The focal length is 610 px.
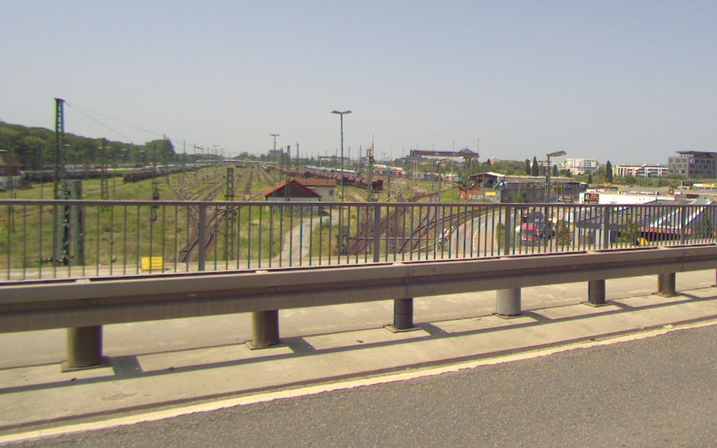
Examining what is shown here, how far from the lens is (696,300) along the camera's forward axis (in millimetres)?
7166

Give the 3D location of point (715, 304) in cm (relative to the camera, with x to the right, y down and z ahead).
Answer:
(440, 97, 704)

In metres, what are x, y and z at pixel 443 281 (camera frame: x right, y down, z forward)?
(0.82, 0.53, 5.82)

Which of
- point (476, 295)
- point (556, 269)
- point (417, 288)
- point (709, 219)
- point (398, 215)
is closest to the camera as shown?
point (417, 288)

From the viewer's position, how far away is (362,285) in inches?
214

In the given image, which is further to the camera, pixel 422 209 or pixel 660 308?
pixel 422 209

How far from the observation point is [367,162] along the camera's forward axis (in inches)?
2385

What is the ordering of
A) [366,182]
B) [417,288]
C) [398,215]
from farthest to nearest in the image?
[366,182], [398,215], [417,288]

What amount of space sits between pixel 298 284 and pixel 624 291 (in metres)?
4.41

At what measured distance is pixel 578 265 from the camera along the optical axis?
260 inches

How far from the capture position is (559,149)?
23613 mm

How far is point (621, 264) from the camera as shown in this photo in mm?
6825

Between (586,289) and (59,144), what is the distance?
2206 inches

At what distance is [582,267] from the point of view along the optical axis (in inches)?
259

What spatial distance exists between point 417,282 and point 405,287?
0.15 m

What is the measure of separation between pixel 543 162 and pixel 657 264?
1720 cm

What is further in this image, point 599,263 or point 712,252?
point 712,252

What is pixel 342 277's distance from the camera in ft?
18.1

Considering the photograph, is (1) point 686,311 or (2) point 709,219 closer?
(1) point 686,311

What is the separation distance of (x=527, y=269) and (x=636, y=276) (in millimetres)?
3264

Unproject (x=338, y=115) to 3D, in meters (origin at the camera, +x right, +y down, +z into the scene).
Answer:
(-1.02, -5.72, 33.78)

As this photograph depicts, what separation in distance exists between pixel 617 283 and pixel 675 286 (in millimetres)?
808

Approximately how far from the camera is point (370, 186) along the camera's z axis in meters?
60.2
